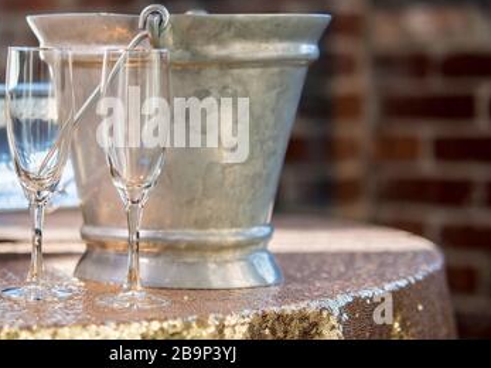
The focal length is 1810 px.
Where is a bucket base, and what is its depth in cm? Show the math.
Pixel: (183, 269)
Edges: (77, 266), (280, 272)
Size in the image = √((280 − 77)² + (272 − 266)²) = 203 px
Physical size ≈ 17.2 cm
Depth = focal length × physical size / size in the image = 1810 × 17.2 / 203 = 153.4 cm
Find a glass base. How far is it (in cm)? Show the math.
Pixel: (38, 292)
Edges: (2, 293), (75, 292)
Size in the image = √((75 − 2)² + (293 − 292)²) = 73 px
Physical size ≈ 5.9 cm
Depth = focal length × physical size / size in the image = 1810 × 5.9 / 73 = 146.3 cm
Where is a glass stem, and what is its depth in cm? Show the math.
Pixel: (133, 245)
Edges: (133, 290), (135, 203)
Size in the image = √((135 − 133)² + (290 − 203)²) = 87 px
Physical size ≈ 7.0 cm
Depth = focal length × physical size / size in the image = 1810 × 7.0 / 87 = 145.6 cm
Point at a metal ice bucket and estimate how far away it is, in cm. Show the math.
Pixel: (195, 181)
Edges: (167, 286), (221, 17)
Size in the image = √((221 − 167)² + (286 − 17)²) = 274 px
Physical size ≈ 23.0 cm
Depth = focal length × physical size / size in the image = 1810 × 23.0 / 274 = 151.9 cm
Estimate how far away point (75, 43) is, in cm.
152.7
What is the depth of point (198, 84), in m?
1.50
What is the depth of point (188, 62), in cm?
148.8
